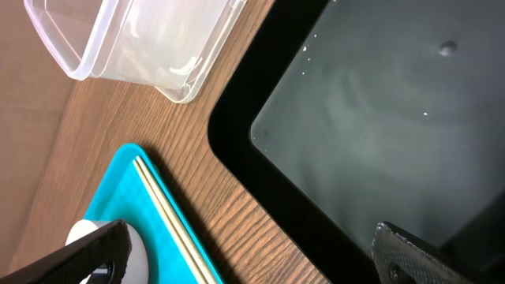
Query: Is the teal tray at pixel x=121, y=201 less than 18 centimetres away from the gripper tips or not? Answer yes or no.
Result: No
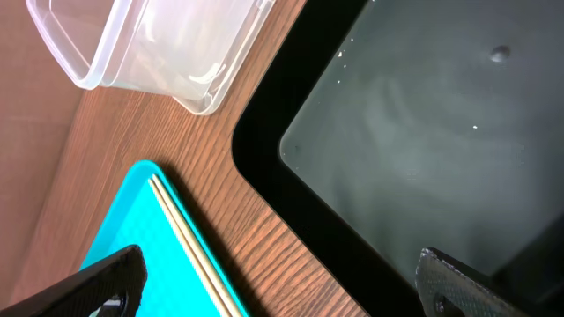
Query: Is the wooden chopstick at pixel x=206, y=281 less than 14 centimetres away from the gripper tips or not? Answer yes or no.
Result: No
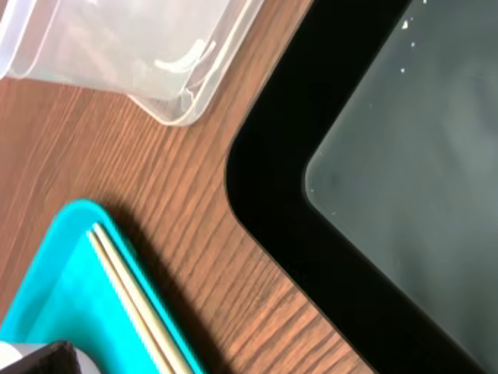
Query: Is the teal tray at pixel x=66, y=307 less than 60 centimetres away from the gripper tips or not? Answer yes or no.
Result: Yes
